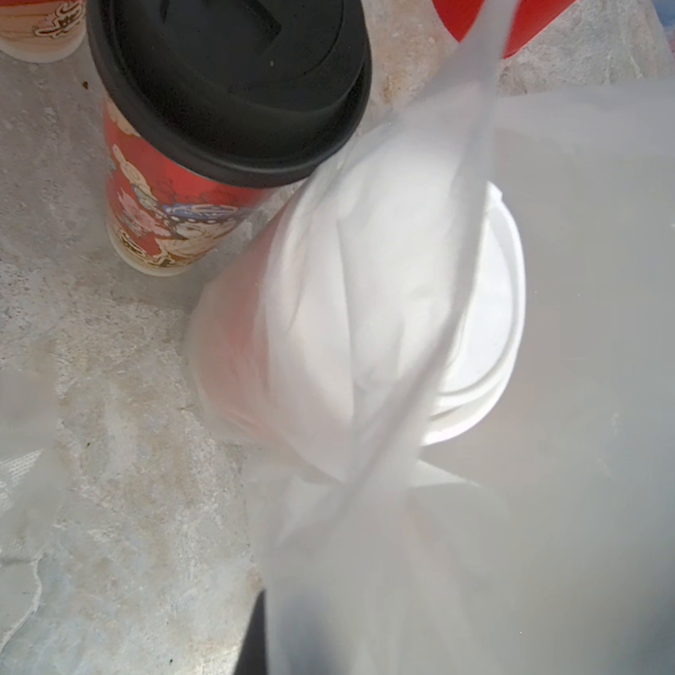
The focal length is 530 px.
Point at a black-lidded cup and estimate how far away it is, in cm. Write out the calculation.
Position in the image: (229, 40)
Edges: (104, 85), (369, 58)
Size in pixels = sqrt((369 - 104)^2 + (85 - 58)^2) = 266 px
Actual size ≈ 7.7 cm
Depth = focal length * actual size / size in pixels = 530 * 7.7 / 266 = 15.3 cm
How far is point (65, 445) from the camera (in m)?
0.273
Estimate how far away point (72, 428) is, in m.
0.275
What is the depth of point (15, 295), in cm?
27.6
